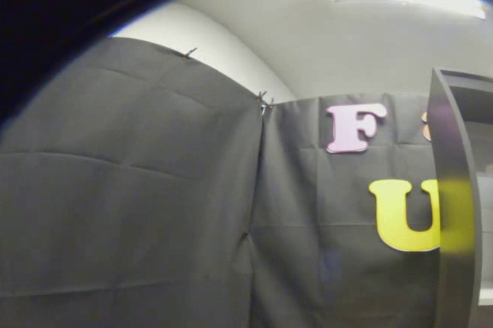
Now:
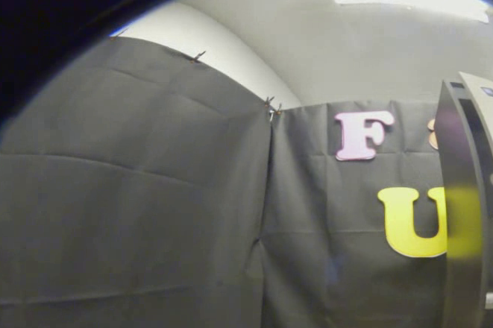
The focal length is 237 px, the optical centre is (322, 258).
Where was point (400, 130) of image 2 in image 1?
[393, 123]
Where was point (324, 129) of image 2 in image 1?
[316, 122]
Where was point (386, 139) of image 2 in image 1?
[379, 132]
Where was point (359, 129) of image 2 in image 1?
[350, 121]
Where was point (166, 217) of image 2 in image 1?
[152, 210]
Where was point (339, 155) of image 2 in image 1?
[330, 147]
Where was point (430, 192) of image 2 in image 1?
[423, 184]
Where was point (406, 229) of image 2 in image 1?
[399, 223]
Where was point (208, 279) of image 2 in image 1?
[194, 274]
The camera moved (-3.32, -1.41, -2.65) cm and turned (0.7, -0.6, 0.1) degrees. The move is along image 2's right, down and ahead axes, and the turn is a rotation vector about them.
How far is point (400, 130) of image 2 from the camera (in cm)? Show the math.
Same point in image 1: (393, 123)
Lens distortion: too large to triangulate
Depth by eye ≈ 98.4 cm
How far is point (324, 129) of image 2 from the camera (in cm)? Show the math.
Same point in image 1: (316, 122)
Lens distortion: too large to triangulate
Depth by eye ≈ 106.8 cm
